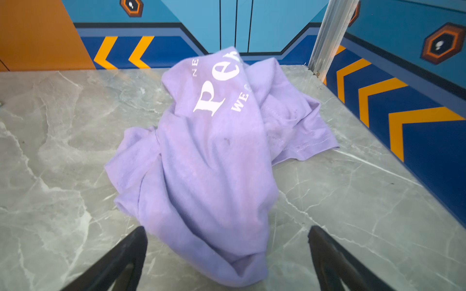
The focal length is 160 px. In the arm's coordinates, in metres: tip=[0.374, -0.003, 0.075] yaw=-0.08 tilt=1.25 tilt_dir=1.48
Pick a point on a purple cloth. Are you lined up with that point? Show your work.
Purple cloth: at (190, 171)
Going straight down, the gripper lands at: (225, 254)
Gap right in the image ≈ -0.031 m
Gap up in the image ≈ 0.055 m
Image right, in the arm's axes = (cos(yaw), sin(yaw)) = (cos(-0.08), sin(-0.08)) = (0.997, -0.080)
Image up, in the arm's axes = (-sin(yaw), cos(yaw)) = (0.080, 0.997)
Move = gap right × image right + gap up × image up = -0.031 × (0.997, -0.080) + 0.055 × (0.080, 0.997) = (-0.027, 0.057) m
Goal = tip + move = (0.374, -0.003) + (-0.027, 0.057) = (0.347, 0.054) m
Distance to move = √((-0.027)² + 0.057²) = 0.063 m
Lined up (within 0.02 m)? 0.063 ≥ 0.02, so no
